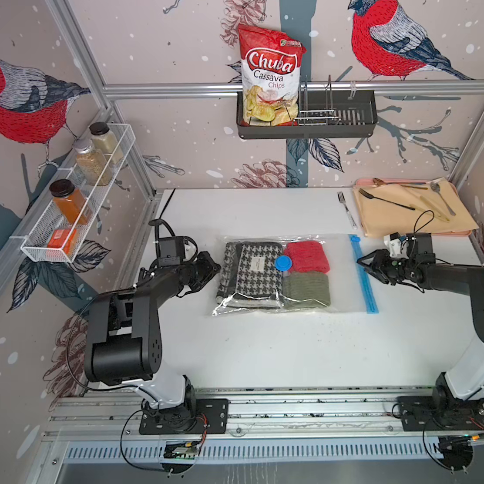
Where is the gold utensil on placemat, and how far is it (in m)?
(431, 206), 1.178 m
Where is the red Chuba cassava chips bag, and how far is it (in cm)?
(270, 59), 79.7 cm
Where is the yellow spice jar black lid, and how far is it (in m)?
(103, 140), 0.819 m
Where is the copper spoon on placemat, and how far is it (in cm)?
(377, 182), 124.1 cm
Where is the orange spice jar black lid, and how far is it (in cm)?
(70, 202), 67.5 cm
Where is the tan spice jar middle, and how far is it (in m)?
(91, 162), 0.761 m
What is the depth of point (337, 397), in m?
0.786
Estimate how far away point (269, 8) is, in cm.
83.1
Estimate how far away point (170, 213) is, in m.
1.183
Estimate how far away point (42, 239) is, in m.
0.692
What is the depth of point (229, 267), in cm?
97.2
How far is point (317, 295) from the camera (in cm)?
90.8
